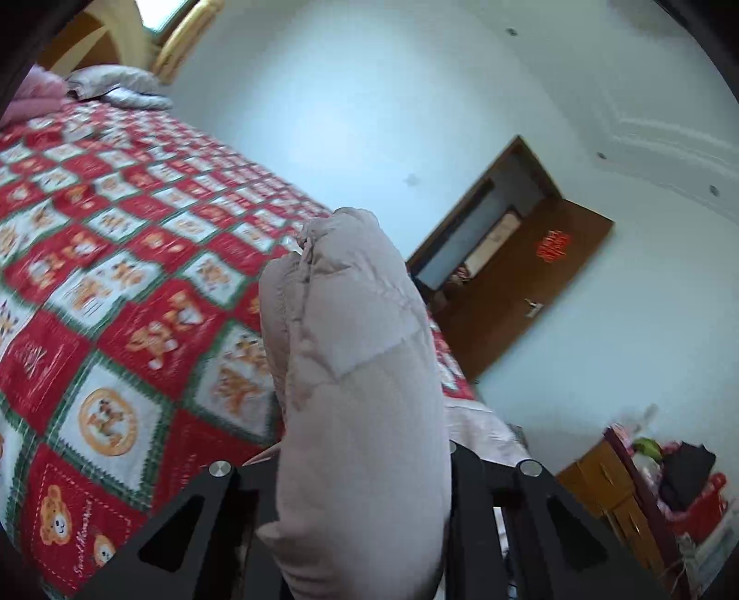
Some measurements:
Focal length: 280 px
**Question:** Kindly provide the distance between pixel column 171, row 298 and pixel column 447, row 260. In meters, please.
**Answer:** 4.03 m.

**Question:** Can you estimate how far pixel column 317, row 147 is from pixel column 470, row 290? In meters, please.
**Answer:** 2.04 m.

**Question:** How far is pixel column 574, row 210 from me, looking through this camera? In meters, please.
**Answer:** 2.06 m.

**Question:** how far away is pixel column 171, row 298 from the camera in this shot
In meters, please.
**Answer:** 0.26 m.

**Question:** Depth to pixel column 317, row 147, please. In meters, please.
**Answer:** 1.78 m.

